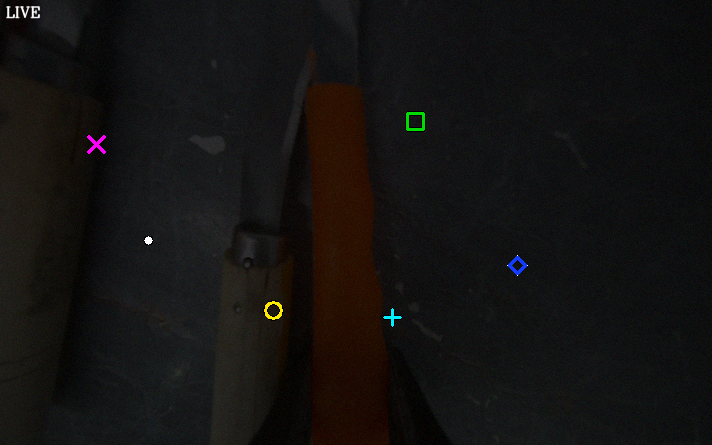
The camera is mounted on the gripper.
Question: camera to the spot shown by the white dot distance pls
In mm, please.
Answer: 89

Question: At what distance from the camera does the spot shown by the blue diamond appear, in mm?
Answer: 87

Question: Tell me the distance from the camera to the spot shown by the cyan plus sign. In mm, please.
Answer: 93

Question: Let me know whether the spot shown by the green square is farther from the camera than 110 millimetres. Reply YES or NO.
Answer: NO

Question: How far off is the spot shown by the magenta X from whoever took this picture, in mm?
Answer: 79

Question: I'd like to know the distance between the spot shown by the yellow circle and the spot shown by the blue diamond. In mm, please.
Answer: 83

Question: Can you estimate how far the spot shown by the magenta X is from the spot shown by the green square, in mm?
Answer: 101

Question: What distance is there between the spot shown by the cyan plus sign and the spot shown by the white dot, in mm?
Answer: 92

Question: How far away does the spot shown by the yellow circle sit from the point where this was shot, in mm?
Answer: 73

